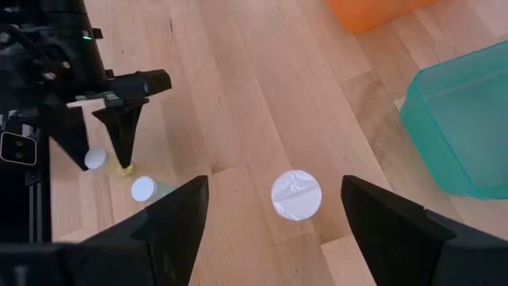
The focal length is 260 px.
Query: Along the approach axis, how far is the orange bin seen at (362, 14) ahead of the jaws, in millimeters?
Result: 255mm
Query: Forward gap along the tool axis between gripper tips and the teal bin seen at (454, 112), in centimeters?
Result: 18.9cm
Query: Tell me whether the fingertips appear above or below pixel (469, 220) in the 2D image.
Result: above
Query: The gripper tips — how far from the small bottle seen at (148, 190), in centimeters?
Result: 20.4cm
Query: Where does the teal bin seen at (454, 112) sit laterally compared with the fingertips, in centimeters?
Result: right 21.8cm
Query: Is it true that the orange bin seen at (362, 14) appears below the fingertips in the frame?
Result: no
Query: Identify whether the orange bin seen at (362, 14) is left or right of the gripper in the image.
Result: right
